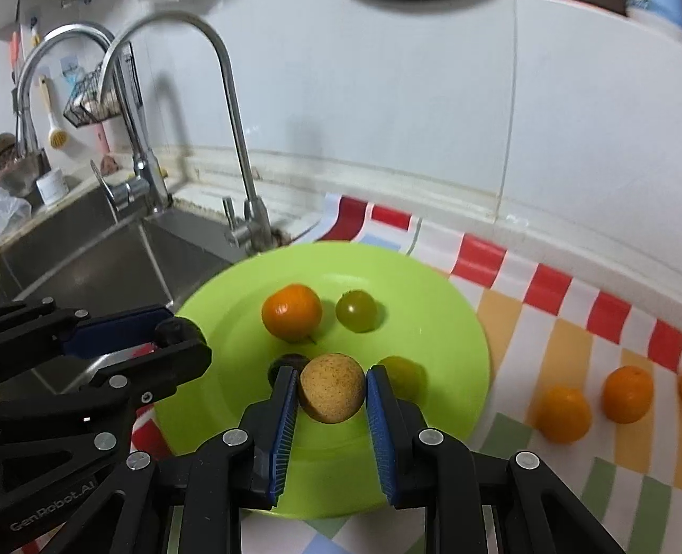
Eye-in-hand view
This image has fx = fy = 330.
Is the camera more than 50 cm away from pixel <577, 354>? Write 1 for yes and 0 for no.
0

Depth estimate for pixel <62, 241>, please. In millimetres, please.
about 489 mm

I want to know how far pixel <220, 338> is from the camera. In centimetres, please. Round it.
about 22 cm

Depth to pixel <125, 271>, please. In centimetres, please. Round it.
about 47 cm

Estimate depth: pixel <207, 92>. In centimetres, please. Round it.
about 40 cm

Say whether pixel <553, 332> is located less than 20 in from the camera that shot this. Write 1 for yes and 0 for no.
1

